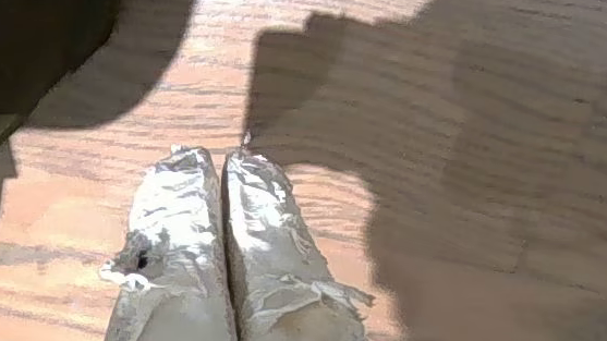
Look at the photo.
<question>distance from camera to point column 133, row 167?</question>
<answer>Estimated at 318 mm.</answer>
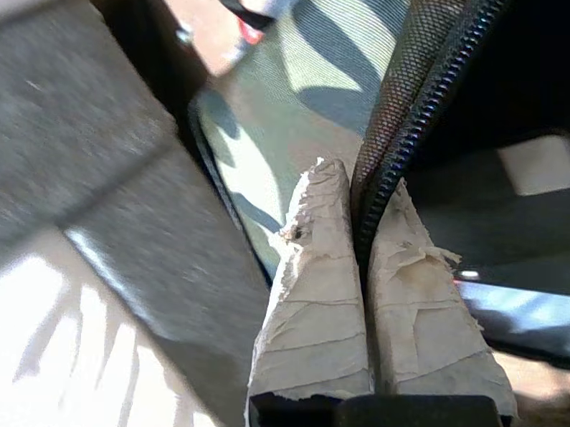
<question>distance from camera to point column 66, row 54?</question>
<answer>Estimated at 662 mm.</answer>
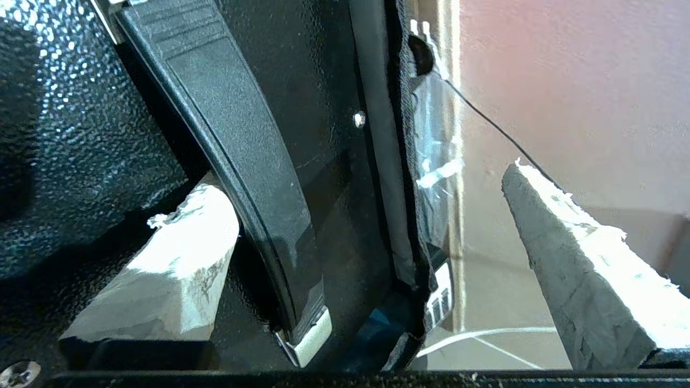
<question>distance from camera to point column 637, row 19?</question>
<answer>Estimated at 304 mm.</answer>
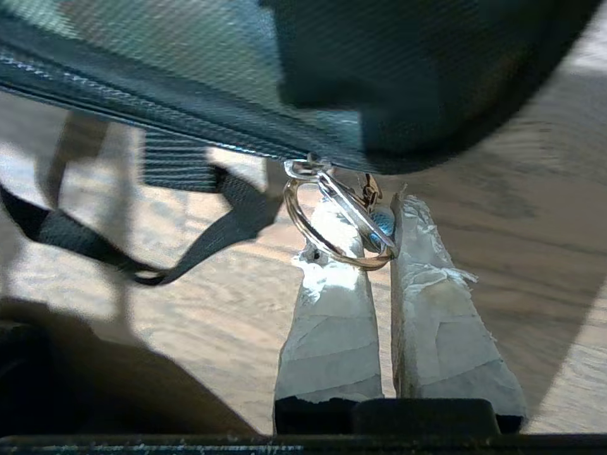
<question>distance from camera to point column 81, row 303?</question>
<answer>Estimated at 371 mm.</answer>
